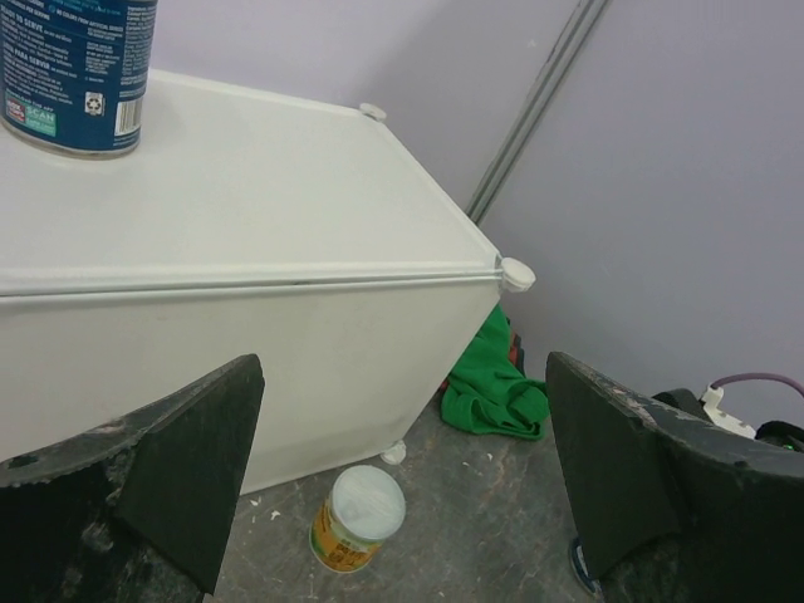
Q1. Which side of the yellow can at (x=361, y=514) is the midpoint between the blue can at (x=77, y=55) and the yellow can at (x=361, y=514), right or left?
A1. left

Q2. To drag the blue can at (x=77, y=55) away from the yellow can at (x=361, y=514), should I pull it leftward in the picture?
A2. yes

